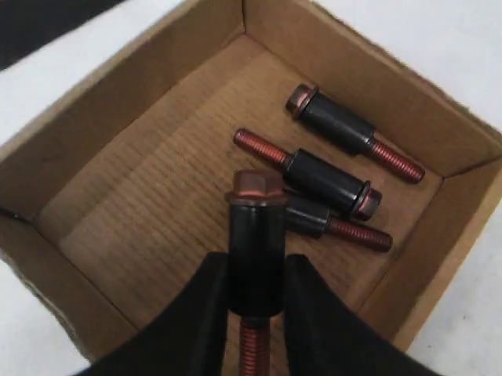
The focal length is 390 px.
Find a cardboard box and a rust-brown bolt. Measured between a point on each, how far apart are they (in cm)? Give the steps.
Cardboard box: at (118, 176), depth: about 18.5 cm
Rust-brown bolt: at (339, 124), depth: about 18.1 cm
Gap across the image: about 10.7 cm
Depth gap = 18.5 - 18.1 = 0.4 cm
Distance = sqrt(gap across the image^2 + depth gap^2) = sqrt(10.7^2 + 0.4^2) = 10.7 cm
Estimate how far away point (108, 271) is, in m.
0.170
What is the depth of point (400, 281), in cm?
15.8
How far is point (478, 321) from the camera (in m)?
0.174
